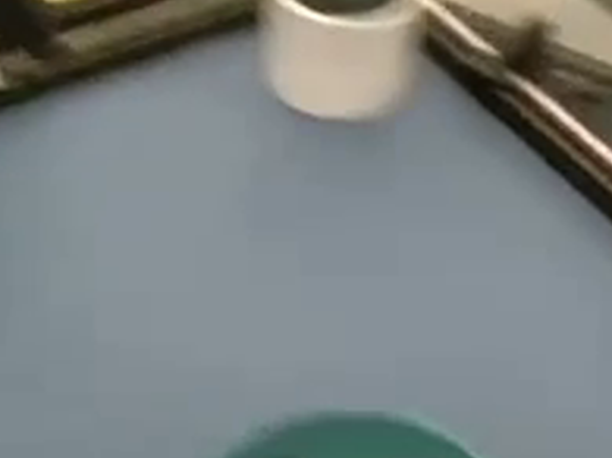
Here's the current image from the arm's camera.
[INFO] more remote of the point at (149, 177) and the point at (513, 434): The point at (149, 177)
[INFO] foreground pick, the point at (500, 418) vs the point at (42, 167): The point at (500, 418)
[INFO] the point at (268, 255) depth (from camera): 60 centimetres
